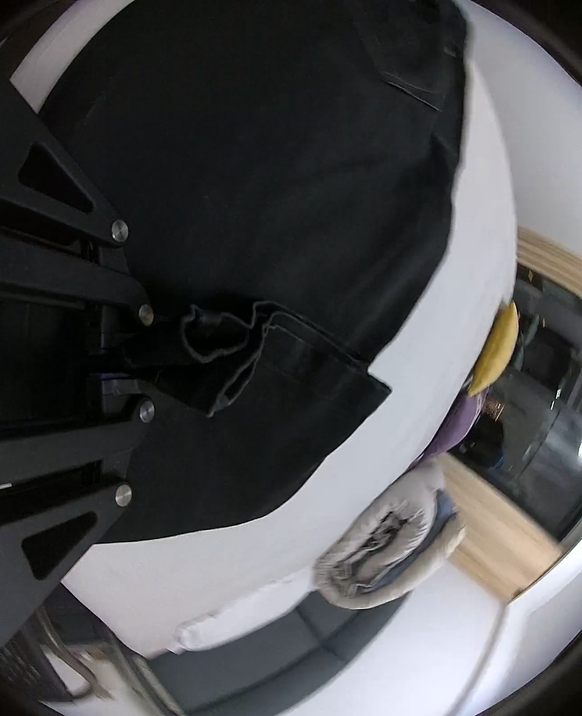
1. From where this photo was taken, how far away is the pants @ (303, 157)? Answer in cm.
10.0
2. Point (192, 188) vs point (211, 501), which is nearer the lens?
point (192, 188)
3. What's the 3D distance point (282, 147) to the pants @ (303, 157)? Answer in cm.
1.2
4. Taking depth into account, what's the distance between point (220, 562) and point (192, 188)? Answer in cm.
43.5
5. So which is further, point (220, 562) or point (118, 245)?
point (220, 562)
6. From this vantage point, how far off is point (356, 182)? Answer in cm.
12.3
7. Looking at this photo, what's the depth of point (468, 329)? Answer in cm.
47.9
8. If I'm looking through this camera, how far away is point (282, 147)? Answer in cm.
9.4
